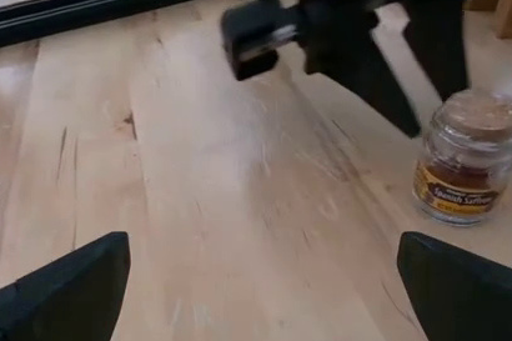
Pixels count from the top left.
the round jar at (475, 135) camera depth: 0.17 metres
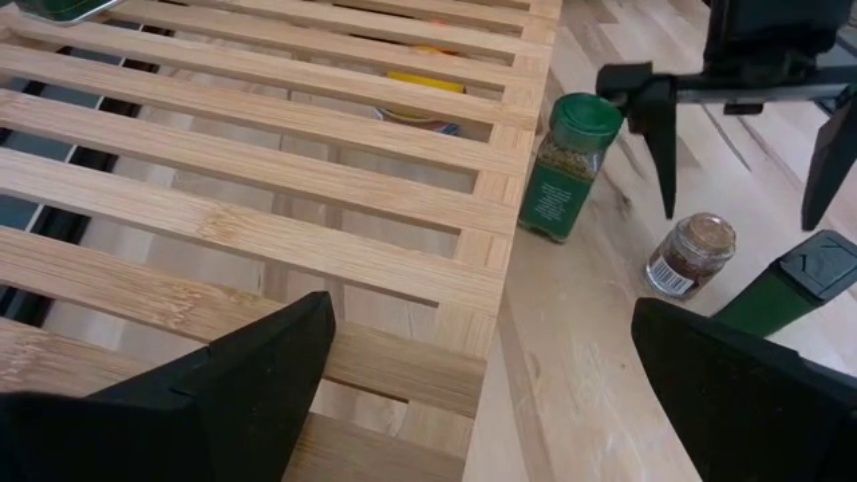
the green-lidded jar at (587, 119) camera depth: 0.27 metres
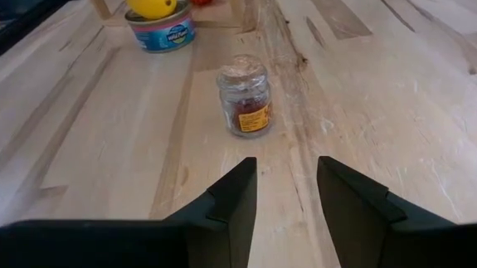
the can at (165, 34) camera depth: 0.34 metres
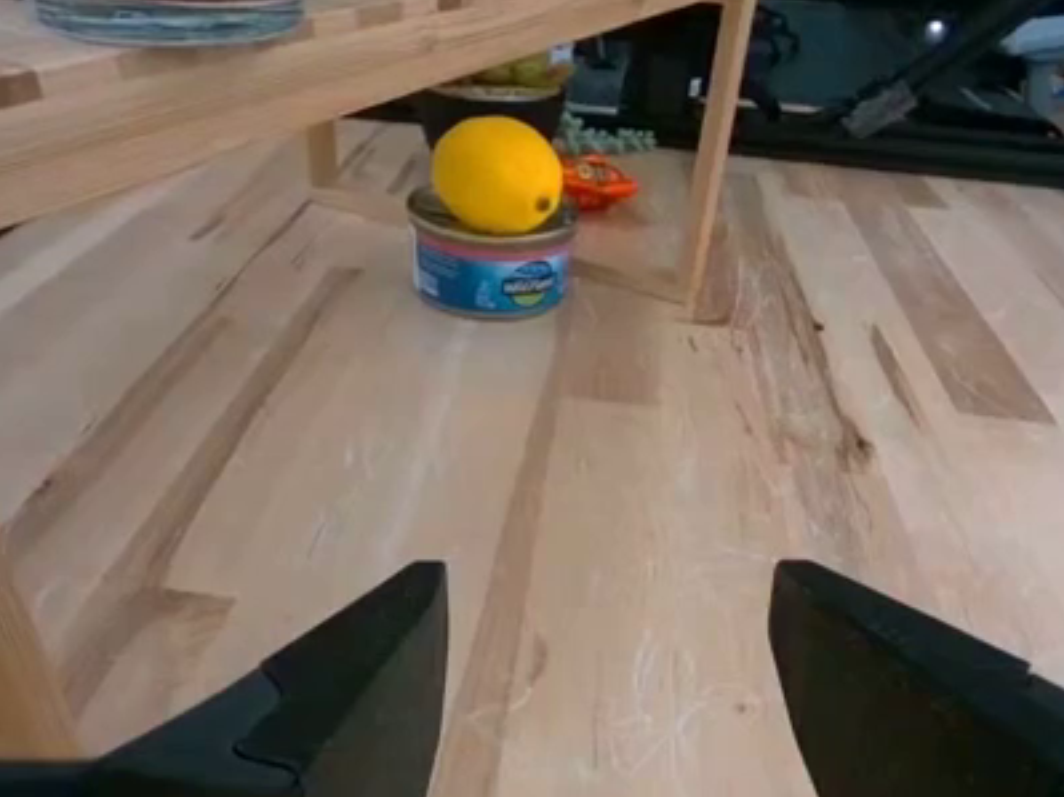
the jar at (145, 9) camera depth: 0.12 metres
